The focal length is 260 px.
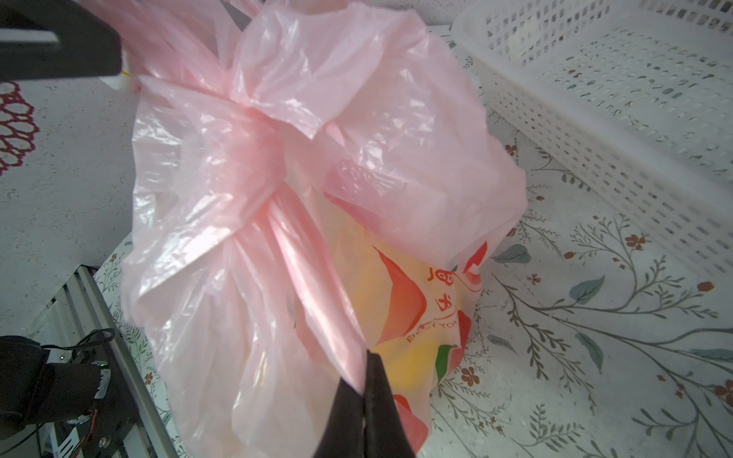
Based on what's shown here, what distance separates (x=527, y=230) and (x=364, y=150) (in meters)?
0.24

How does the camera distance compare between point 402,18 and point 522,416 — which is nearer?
point 402,18

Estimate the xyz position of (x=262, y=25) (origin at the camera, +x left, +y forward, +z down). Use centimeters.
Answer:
(3.2, 8.1, -5.9)

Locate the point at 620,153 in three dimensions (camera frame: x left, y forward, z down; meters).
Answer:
(-0.169, 0.168, -0.043)

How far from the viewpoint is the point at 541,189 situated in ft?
0.90

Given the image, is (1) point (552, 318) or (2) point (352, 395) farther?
(1) point (552, 318)

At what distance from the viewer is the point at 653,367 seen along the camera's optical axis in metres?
0.19

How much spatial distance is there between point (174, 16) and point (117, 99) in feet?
2.08

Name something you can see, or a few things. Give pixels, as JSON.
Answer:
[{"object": "film", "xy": [396, 313]}]

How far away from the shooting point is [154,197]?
3.82 inches

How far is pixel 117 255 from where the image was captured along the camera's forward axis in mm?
521

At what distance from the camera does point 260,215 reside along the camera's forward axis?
8.7 centimetres

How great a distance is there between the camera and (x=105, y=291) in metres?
0.48

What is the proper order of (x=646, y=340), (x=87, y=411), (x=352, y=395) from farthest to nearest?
(x=87, y=411)
(x=646, y=340)
(x=352, y=395)

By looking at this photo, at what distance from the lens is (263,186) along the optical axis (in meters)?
0.09

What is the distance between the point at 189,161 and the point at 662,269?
0.34 meters

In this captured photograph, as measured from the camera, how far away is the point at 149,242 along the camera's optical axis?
9.4cm

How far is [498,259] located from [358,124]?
232 millimetres
